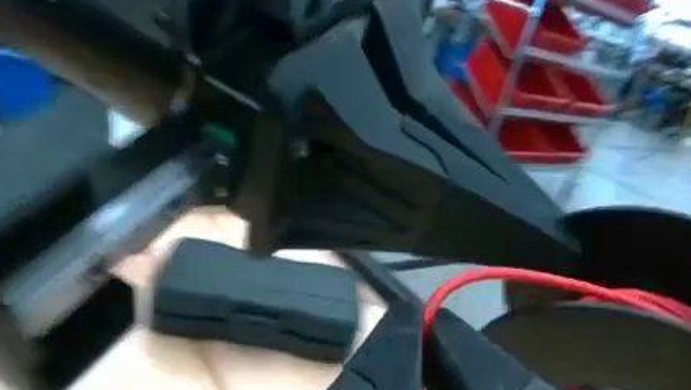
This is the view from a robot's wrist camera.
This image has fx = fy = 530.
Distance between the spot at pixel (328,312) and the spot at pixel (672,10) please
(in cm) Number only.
530.1

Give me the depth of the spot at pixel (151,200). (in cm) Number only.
11.0

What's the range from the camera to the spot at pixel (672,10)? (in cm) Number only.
454.0

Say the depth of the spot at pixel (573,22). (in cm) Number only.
294.9

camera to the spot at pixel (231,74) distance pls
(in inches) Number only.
4.6

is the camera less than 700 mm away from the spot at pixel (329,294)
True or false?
True

